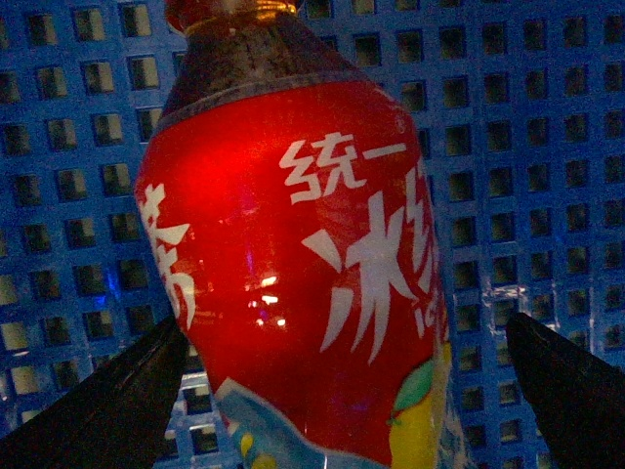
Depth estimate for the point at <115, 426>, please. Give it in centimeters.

7.0

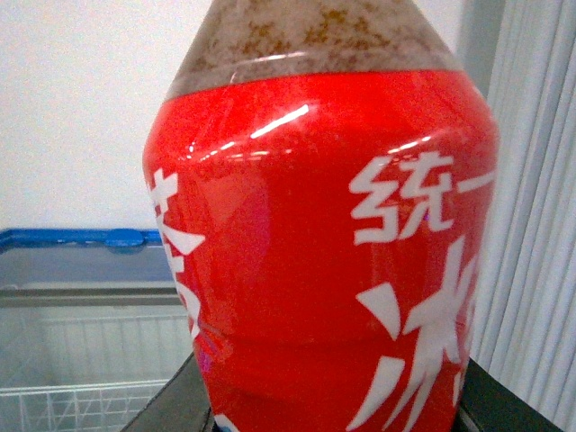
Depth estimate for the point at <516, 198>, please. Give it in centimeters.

56.7

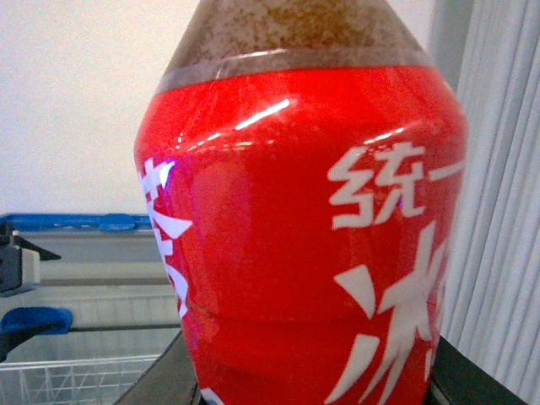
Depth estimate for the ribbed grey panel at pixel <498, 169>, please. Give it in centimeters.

54.2

